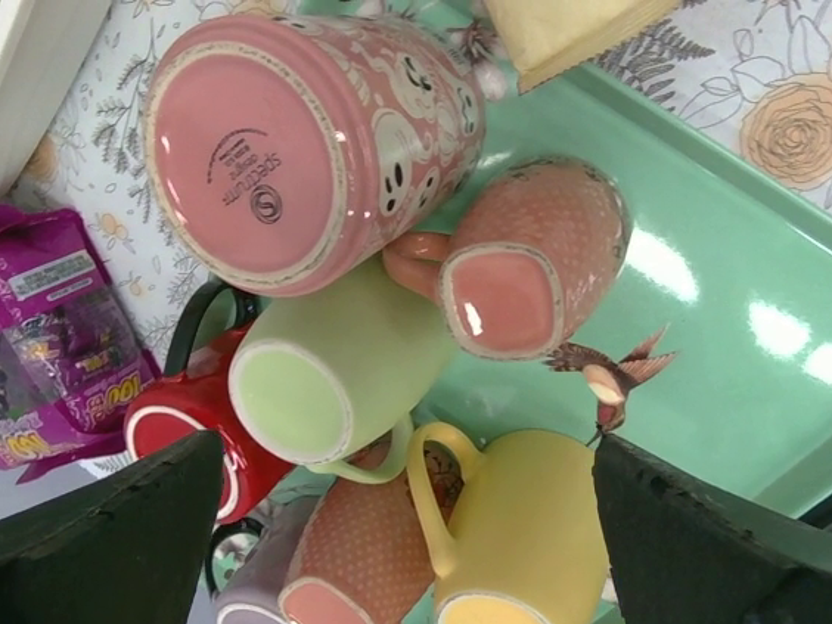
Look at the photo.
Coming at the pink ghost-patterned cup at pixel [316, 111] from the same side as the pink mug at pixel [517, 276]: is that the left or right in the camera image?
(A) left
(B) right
B
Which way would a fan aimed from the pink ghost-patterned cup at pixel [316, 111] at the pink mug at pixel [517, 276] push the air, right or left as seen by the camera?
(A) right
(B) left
A
